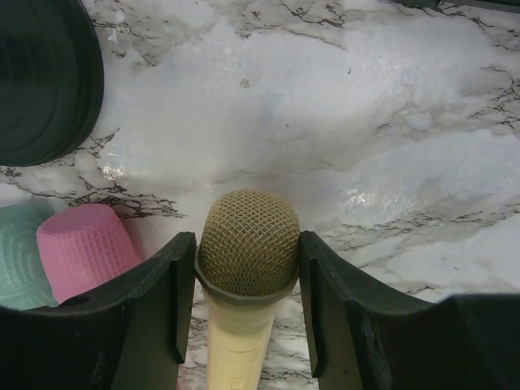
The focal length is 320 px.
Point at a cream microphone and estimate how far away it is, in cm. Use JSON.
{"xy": [246, 264], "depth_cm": 12.6}
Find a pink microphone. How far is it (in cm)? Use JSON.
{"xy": [85, 247], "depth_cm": 15.2}
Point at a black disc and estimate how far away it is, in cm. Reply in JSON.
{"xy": [51, 64], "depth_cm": 14.3}
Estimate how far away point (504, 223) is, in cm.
16.5
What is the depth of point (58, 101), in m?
0.15
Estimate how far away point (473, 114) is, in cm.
14.5
